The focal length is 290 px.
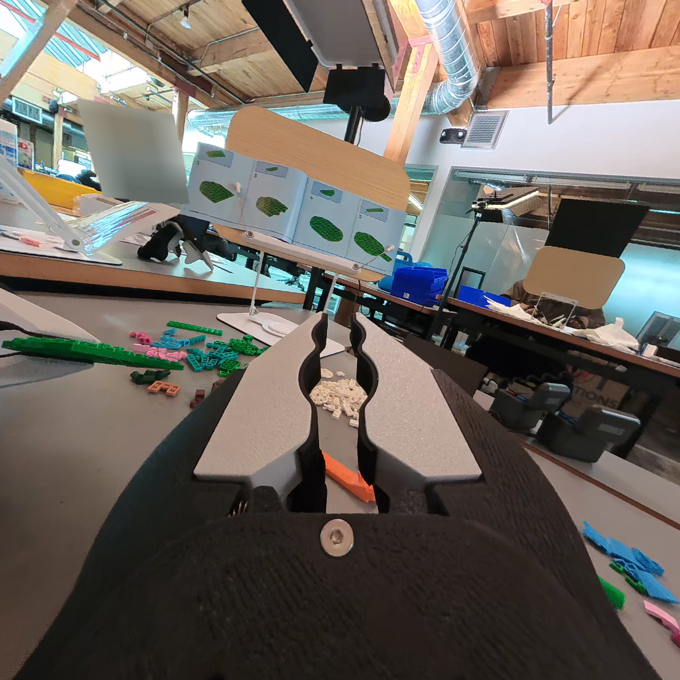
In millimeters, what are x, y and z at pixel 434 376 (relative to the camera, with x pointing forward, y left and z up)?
(92, -31, -12)

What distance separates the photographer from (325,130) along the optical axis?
435.2cm

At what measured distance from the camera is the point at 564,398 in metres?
0.439

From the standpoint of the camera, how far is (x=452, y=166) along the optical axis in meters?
3.681

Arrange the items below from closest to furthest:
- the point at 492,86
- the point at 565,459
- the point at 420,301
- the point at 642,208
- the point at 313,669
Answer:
1. the point at 313,669
2. the point at 565,459
3. the point at 642,208
4. the point at 420,301
5. the point at 492,86

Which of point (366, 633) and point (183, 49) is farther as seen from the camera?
point (183, 49)

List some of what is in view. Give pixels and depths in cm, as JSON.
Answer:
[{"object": "open instruction booklet", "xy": [294, 206], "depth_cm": 49.6}]

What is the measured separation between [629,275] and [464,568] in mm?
4070

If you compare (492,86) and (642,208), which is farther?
(492,86)

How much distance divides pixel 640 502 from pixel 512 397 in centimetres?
17.6

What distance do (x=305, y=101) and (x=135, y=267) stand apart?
16.349 feet

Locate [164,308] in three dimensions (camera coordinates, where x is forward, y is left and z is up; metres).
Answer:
(0.504, 0.311, 0.055)

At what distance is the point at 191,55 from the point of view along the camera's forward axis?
483.7cm

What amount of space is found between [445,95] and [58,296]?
358.8 cm

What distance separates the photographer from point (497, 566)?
47 mm

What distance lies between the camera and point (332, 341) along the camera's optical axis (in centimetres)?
60.3

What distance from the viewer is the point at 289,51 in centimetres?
64.9

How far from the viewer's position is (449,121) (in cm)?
356.3
